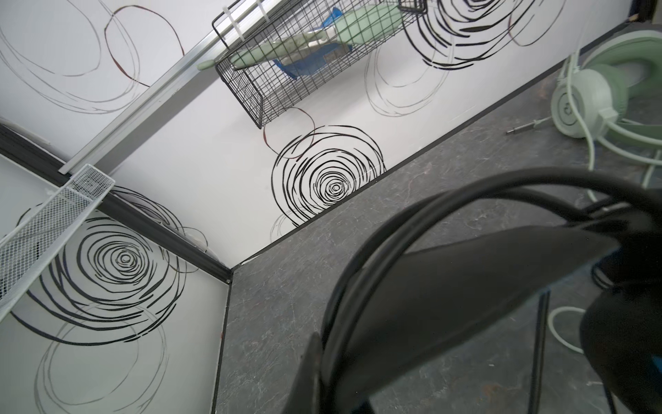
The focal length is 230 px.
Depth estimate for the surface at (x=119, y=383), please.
41.0 centimetres.
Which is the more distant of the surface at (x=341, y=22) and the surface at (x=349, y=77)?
The surface at (x=349, y=77).
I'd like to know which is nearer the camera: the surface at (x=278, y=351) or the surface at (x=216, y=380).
The surface at (x=278, y=351).
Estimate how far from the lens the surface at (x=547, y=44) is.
52.3 centimetres.
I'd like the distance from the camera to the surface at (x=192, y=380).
51.3 centimetres.
